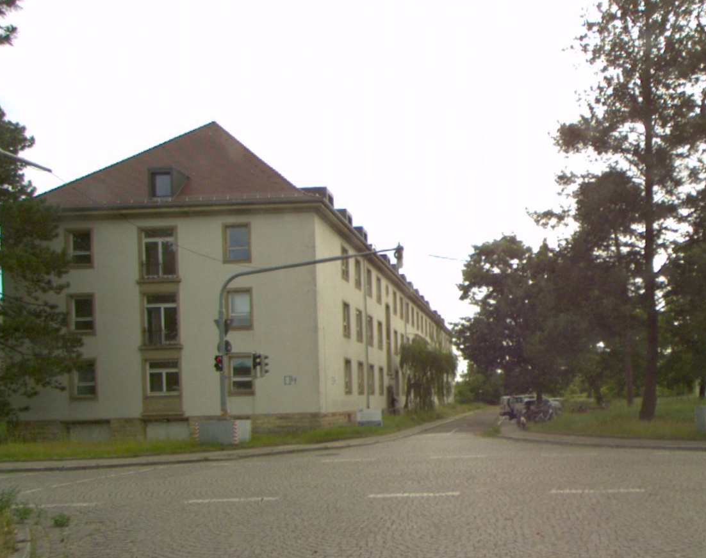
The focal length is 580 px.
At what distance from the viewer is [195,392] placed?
110 ft

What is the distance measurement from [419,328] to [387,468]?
48.5 metres

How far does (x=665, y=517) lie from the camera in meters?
6.60

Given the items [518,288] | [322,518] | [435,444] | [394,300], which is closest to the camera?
[322,518]

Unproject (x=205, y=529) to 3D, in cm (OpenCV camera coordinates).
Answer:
(-196, 341, 826)

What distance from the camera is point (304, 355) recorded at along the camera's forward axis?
3219cm

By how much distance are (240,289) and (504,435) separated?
16.7m

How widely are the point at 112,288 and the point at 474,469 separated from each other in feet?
90.1

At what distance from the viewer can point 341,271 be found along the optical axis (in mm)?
36696

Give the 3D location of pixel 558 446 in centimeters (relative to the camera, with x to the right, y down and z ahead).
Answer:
(649, 523, 1733)

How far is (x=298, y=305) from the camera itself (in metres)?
32.8

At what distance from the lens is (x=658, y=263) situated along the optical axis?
77.4 ft

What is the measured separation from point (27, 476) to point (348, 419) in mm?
19372

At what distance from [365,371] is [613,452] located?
26.5 m

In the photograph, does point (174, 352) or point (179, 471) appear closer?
point (179, 471)

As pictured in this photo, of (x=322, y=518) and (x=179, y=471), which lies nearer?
(x=322, y=518)

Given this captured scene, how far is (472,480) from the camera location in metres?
11.1

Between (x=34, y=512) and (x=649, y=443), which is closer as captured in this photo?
(x=34, y=512)

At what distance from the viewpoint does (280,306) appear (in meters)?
33.0

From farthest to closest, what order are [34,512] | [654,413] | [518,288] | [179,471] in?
[518,288]
[654,413]
[179,471]
[34,512]

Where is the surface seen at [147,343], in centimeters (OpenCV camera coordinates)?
(-1045, 370, 3514)

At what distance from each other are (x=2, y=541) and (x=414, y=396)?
5090cm

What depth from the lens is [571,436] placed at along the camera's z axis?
2024cm
